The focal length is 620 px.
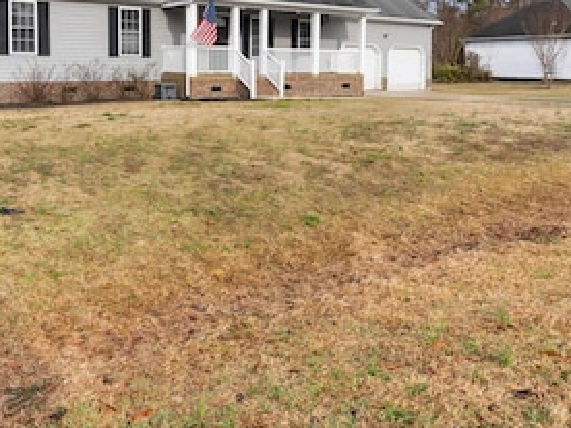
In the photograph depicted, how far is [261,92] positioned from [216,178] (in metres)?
12.5

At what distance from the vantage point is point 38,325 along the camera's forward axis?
4453 mm

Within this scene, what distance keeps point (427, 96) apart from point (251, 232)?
18.7 metres

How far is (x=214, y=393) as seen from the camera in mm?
3559

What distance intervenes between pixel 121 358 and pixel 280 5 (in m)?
18.6

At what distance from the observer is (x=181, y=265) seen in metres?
5.74

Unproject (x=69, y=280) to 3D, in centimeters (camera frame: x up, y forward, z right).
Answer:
(-54, 522, -183)

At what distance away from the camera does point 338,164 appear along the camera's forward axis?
956cm

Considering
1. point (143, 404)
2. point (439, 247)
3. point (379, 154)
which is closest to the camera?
point (143, 404)

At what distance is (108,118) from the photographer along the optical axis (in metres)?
13.3

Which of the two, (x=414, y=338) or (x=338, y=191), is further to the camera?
(x=338, y=191)

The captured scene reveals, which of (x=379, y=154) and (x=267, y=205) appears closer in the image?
(x=267, y=205)

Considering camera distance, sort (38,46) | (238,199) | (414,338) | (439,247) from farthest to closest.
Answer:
(38,46) > (238,199) > (439,247) > (414,338)

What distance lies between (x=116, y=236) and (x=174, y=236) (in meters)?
0.58

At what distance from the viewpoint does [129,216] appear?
685cm

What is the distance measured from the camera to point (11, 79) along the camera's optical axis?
1745 cm

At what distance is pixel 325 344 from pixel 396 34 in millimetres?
27010

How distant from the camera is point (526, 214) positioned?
788cm

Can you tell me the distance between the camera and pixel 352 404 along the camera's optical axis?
11.2 ft

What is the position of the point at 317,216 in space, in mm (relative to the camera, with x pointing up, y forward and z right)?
(11, 7360, 349)

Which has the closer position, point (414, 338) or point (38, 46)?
point (414, 338)

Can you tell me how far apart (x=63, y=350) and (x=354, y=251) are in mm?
3154

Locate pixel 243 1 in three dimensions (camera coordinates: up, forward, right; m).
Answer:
(7.03, 19.65, -1.41)
